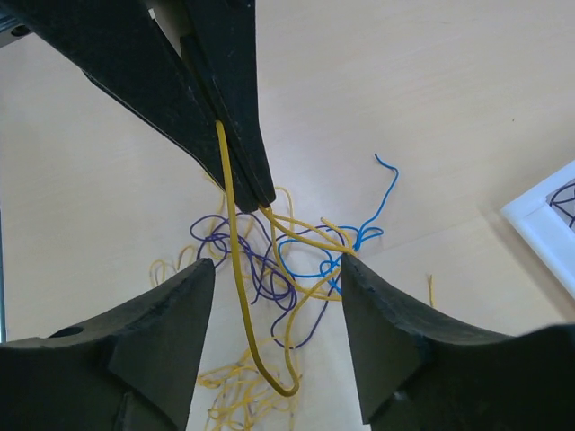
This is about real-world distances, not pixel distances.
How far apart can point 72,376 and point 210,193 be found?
292mm

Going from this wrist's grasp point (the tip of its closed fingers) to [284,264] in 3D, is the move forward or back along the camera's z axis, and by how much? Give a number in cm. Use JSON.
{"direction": "forward", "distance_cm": 15.5}

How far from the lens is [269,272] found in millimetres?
307

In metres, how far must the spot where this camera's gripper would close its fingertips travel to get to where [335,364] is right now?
0.17

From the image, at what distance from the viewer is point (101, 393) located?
0.06 meters

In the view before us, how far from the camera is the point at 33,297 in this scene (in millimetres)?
313

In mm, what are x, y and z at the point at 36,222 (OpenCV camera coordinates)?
(-244, 4, 338)

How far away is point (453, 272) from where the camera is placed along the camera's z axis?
29.8cm

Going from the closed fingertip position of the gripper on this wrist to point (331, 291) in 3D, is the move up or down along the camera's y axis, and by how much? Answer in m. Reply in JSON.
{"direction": "down", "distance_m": 0.042}

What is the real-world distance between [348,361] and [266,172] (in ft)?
0.69

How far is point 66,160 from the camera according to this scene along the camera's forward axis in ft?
1.18

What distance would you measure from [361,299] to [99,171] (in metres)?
0.33

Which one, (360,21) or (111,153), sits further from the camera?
(360,21)

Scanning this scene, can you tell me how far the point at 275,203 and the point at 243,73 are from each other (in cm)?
23.9

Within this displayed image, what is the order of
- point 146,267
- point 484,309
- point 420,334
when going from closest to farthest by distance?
point 420,334 → point 484,309 → point 146,267

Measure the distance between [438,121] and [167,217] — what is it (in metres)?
0.28

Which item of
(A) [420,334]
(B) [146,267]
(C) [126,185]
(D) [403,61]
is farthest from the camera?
(D) [403,61]

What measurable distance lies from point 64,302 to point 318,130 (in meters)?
0.28

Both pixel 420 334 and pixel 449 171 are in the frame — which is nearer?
pixel 420 334

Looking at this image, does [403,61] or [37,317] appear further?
[403,61]

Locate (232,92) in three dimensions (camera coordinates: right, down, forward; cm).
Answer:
(-1.5, -3.3, 9.3)

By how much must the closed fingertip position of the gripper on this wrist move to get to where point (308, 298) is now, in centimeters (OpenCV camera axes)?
(2.1, 4.8, 14.8)

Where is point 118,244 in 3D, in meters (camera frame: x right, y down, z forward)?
(-0.158, 0.025, 0.325)

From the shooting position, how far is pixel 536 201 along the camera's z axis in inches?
10.48

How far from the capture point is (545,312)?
0.28 metres

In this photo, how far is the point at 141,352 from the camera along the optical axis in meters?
0.08

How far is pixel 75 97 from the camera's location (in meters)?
0.39
